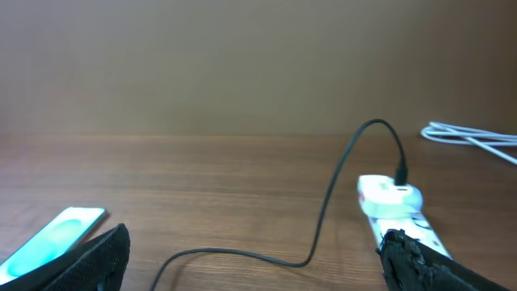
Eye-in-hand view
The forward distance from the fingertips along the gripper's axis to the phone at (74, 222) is 0.218 m.
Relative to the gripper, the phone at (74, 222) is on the left.
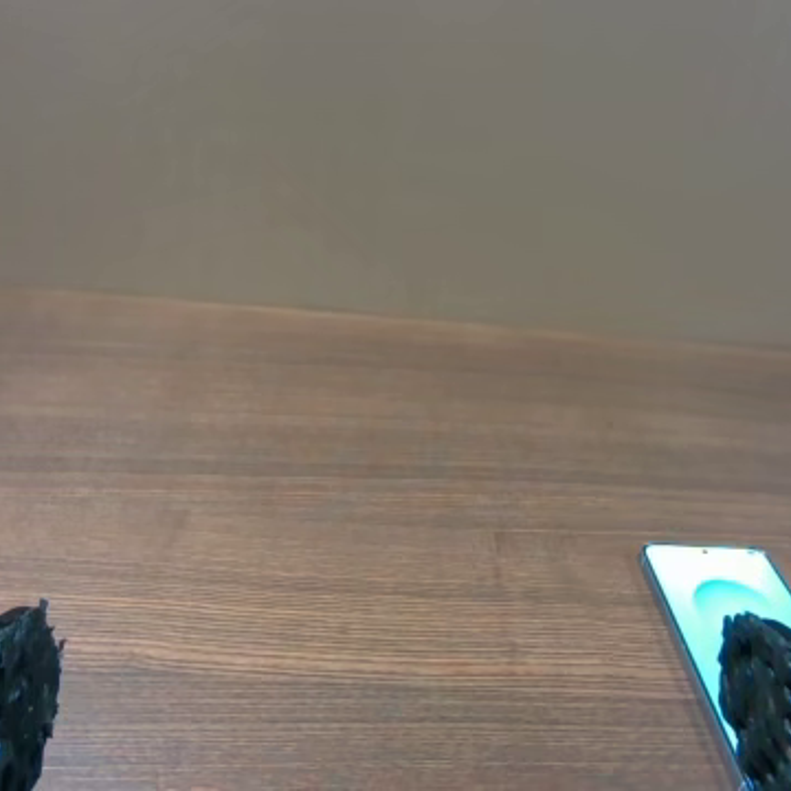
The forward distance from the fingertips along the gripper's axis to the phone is 0.213 m.
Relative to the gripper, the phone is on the right.
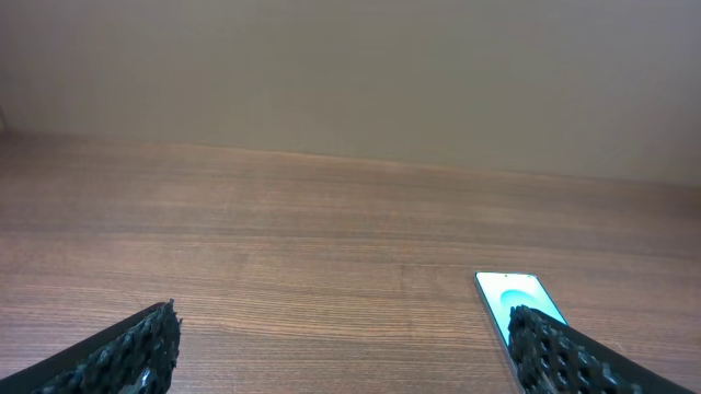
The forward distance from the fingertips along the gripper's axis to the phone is 0.212 m.
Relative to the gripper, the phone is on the right.
